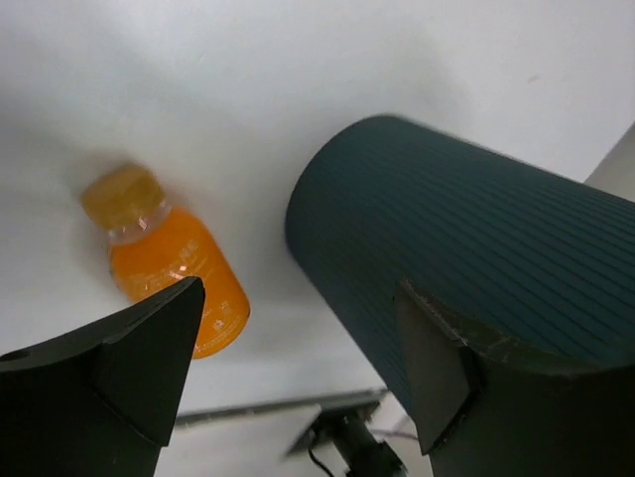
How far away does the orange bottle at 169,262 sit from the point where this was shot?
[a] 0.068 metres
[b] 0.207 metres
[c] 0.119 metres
b
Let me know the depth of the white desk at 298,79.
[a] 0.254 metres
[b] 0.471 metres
a
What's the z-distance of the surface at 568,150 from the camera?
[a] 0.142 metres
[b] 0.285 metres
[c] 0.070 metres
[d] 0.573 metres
d
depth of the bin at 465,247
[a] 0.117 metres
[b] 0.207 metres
b
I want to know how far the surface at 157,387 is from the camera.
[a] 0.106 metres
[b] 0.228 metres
a
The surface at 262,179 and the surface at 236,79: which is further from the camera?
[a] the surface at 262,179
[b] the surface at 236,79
a
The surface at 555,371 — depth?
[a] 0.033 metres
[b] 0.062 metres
b
